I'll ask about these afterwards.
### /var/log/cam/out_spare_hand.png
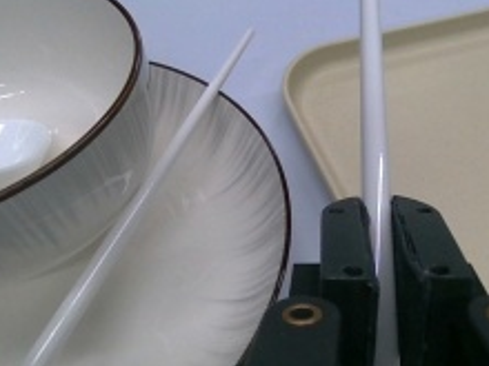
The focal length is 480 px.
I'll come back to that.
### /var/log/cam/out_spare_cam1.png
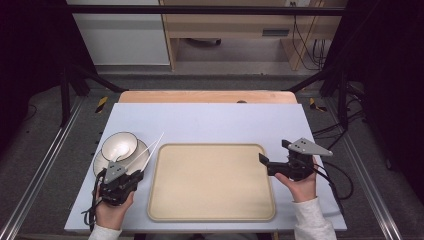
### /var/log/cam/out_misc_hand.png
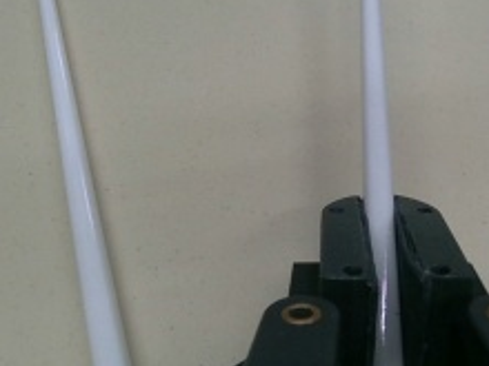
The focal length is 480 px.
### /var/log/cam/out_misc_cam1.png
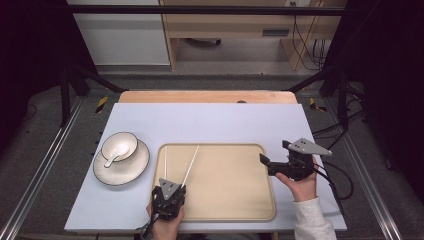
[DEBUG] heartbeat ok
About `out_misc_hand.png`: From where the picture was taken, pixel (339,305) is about 7.4 cm away.
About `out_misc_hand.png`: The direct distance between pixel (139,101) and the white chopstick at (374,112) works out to 6.8 cm.
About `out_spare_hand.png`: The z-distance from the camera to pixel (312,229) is 19.2 cm.
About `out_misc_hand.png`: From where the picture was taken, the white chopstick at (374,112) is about 12.8 cm away.
